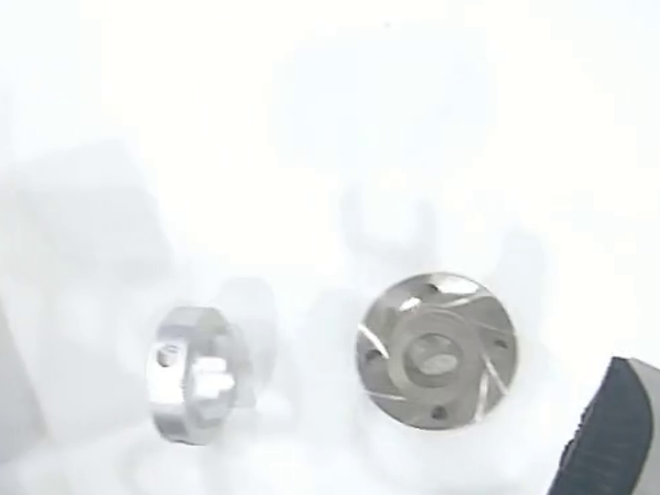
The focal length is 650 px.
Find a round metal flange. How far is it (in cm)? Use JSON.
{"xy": [437, 346], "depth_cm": 23.5}
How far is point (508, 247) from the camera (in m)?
0.224
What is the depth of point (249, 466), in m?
0.263
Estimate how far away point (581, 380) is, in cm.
22.6
